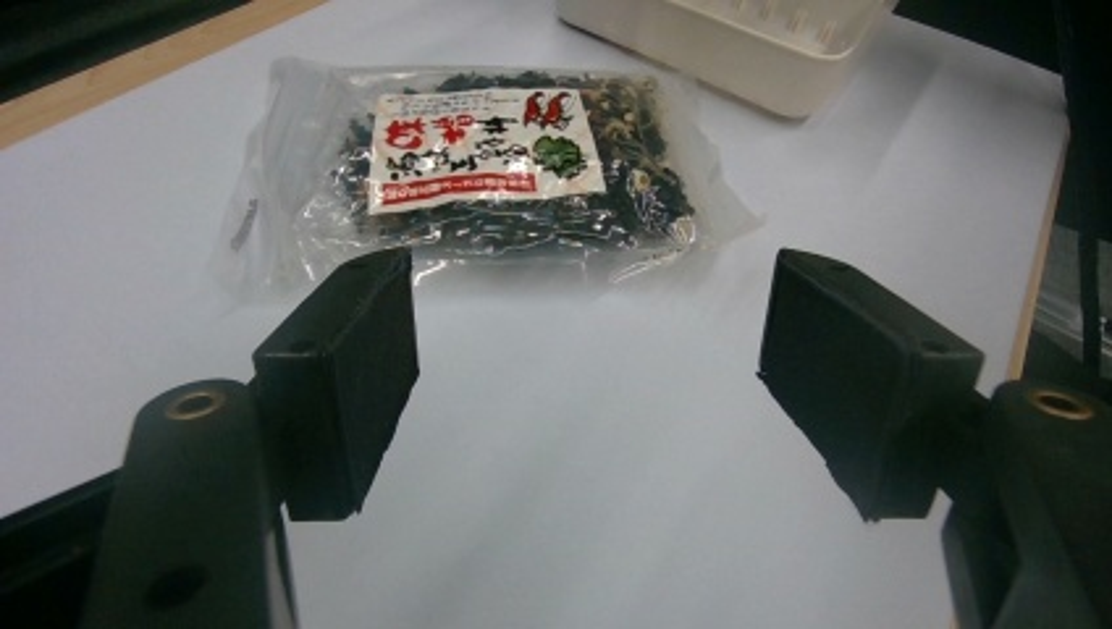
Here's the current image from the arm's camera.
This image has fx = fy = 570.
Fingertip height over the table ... 14.1 centimetres
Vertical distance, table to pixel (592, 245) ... 1.9 centimetres
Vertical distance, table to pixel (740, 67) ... 2.9 centimetres
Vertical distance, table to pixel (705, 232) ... 1.7 centimetres
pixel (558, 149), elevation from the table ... 3.0 centimetres
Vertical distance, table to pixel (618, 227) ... 2.2 centimetres
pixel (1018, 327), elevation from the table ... 0.0 centimetres
